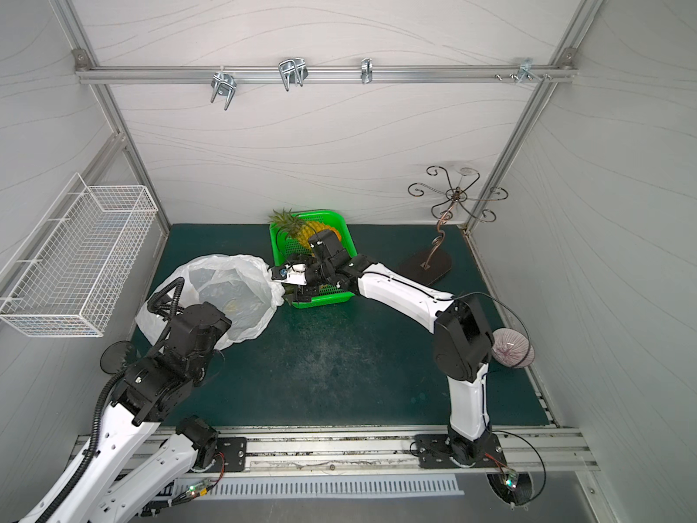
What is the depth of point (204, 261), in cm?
78.0
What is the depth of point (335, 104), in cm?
91.3
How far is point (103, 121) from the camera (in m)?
0.90
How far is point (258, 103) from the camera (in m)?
0.89
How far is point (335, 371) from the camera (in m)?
0.88
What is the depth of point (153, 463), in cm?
57.5
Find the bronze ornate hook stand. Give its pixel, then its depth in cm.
(434, 260), 107.2 cm
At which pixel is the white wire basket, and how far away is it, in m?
(66, 281), 0.689 m
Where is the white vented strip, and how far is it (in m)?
(220, 488), 0.711 m
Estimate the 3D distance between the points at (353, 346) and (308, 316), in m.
0.16
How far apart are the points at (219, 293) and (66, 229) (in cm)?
45.5
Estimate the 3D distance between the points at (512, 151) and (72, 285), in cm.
125.4
